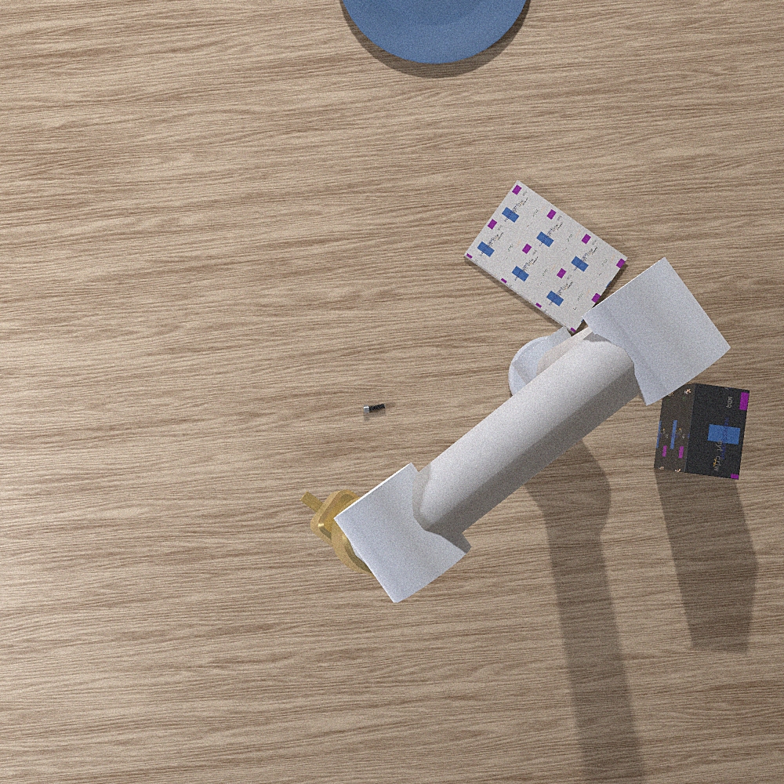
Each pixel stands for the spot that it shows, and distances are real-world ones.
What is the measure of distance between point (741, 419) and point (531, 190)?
414 mm

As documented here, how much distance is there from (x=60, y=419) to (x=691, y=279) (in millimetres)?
850

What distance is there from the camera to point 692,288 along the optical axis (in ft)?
5.397

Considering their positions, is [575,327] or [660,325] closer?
[660,325]

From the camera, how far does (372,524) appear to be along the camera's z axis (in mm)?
1008

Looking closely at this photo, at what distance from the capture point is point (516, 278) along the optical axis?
5.376 ft

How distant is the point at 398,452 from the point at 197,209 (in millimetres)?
416

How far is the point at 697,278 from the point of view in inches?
64.77

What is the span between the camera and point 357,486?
164.2 centimetres

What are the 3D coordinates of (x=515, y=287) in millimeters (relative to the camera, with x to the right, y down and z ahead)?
(161, -137, 1638)

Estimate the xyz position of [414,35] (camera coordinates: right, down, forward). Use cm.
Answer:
(2.9, -46.9, 165.0)

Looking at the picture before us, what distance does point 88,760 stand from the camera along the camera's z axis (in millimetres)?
1635

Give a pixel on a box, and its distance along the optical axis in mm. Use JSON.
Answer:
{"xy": [702, 430], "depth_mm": 1457}

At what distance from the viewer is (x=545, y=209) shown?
164.1 cm

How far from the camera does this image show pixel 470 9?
65.21 inches

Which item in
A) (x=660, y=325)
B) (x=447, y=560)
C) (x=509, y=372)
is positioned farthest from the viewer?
(x=509, y=372)

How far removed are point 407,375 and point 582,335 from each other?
496mm

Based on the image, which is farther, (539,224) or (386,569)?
(539,224)
